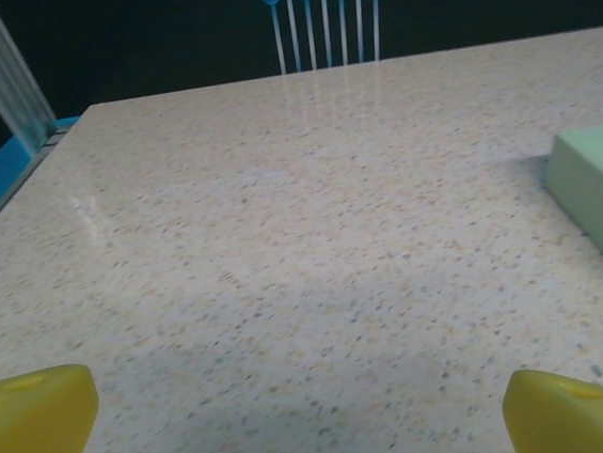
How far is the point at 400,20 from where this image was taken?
467mm

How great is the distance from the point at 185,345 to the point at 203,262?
64 millimetres

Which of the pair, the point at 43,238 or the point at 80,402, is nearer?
the point at 80,402

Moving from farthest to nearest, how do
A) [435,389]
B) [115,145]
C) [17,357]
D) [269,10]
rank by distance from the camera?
1. [269,10]
2. [115,145]
3. [17,357]
4. [435,389]

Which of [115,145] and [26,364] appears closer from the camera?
[26,364]

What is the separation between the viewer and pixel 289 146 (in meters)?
0.369

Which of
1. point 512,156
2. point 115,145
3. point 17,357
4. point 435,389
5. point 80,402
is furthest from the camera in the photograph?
point 115,145

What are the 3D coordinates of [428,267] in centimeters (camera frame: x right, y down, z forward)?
(7.3, 2.4, 24.1)

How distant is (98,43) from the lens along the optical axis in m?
0.476

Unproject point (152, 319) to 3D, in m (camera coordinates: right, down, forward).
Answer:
(-0.087, 0.055, 0.239)

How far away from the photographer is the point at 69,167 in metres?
0.400

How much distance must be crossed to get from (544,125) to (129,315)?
0.340m

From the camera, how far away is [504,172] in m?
0.299

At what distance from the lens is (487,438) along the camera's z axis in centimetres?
16.7

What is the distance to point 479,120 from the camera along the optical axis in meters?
0.358

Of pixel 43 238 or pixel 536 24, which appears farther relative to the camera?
pixel 536 24

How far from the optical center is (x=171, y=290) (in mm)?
255

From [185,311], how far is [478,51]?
42.7 centimetres

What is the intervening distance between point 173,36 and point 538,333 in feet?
1.521

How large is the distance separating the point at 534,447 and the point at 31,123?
589 millimetres

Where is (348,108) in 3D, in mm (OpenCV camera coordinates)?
(46, -115, 408)

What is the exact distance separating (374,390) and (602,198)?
0.533 feet

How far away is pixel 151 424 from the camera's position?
191 mm
